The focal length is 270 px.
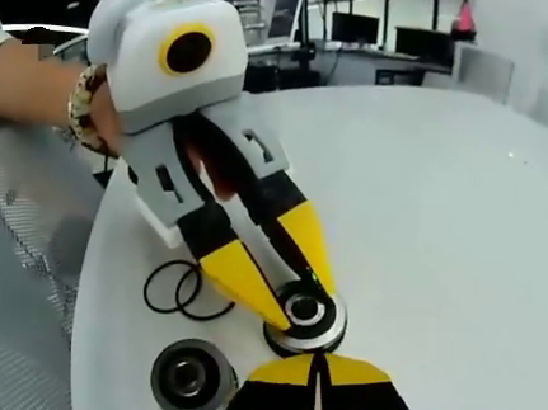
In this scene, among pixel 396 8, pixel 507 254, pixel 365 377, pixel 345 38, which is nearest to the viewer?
pixel 365 377

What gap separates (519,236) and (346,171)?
0.191m

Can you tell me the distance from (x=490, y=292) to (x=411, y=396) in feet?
0.321

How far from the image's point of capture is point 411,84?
6.140ft

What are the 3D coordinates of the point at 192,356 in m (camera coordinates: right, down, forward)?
(-0.041, 0.070, 0.109)

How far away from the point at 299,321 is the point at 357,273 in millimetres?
63

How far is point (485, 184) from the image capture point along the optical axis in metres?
0.243

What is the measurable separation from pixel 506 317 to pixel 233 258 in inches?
6.86

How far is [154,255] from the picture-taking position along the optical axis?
193 millimetres

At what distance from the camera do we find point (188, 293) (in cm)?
16.2

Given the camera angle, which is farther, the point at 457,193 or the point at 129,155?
the point at 457,193

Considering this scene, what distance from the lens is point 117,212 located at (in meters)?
0.248

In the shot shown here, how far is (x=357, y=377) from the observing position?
0.075 meters

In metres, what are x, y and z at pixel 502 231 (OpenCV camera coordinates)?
(0.205, 0.021, 0.177)

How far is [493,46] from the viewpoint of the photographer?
4.461 feet

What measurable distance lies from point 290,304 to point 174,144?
0.326 feet

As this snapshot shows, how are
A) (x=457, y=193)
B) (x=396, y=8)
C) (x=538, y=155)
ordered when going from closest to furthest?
(x=457, y=193) → (x=538, y=155) → (x=396, y=8)

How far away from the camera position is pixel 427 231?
189 mm

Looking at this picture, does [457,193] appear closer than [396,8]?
Yes

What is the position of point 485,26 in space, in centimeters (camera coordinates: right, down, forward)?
(164.7, -158.2, 133.7)

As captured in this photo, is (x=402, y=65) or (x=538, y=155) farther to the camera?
(x=402, y=65)

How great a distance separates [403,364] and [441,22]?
3762mm

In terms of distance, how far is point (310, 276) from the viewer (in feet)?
0.440
